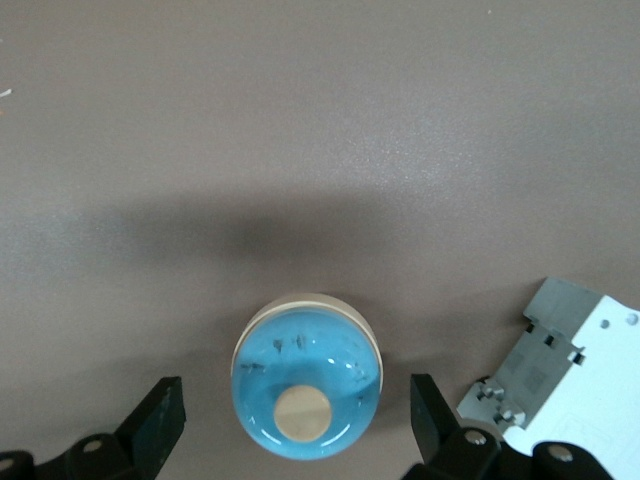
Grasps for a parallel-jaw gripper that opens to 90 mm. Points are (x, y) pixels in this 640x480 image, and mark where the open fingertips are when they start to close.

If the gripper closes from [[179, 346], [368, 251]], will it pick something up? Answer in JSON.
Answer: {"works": false, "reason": "slips"}

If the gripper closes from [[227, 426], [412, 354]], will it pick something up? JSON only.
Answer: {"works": true}

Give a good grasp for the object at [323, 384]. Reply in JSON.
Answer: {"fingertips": [[205, 351], [405, 377]]}

